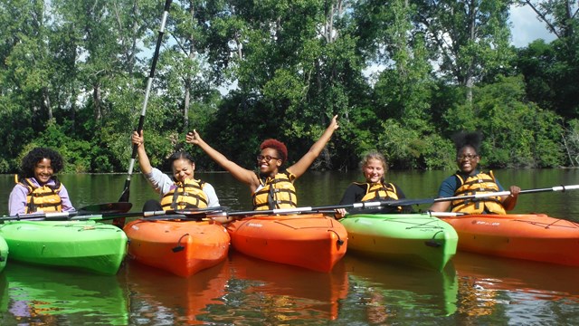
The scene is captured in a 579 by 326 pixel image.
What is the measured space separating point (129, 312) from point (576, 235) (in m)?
3.86

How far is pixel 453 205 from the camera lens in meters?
6.83

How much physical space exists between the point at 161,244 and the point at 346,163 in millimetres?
23918

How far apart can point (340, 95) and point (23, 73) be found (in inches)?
577

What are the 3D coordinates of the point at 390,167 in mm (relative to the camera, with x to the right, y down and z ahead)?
(4547, 184, 27359)

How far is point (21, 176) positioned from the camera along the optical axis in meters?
6.28

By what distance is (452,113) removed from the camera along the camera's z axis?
28.3 meters

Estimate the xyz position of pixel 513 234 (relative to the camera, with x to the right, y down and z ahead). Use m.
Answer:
(2.13, 0.68, 5.77)

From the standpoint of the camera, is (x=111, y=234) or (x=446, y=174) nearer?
(x=111, y=234)

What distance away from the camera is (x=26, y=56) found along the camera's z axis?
93.4 ft

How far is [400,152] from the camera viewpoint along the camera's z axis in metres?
26.1

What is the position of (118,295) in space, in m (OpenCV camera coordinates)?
(-1.29, 1.00, 4.58)

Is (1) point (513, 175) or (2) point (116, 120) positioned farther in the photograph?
(2) point (116, 120)

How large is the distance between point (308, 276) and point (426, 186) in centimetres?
1059

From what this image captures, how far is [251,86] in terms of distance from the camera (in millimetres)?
29203

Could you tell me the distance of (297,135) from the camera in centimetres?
2750

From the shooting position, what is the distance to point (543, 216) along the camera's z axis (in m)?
5.90

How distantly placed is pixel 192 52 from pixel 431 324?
1148 inches

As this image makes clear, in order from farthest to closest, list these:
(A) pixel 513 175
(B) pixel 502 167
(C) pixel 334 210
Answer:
(B) pixel 502 167 → (A) pixel 513 175 → (C) pixel 334 210

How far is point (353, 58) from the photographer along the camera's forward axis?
2694cm

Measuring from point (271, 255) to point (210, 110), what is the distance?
27.4 metres

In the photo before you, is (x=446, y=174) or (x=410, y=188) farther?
(x=446, y=174)

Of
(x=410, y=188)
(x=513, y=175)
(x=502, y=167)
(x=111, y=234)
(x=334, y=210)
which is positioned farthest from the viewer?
(x=502, y=167)
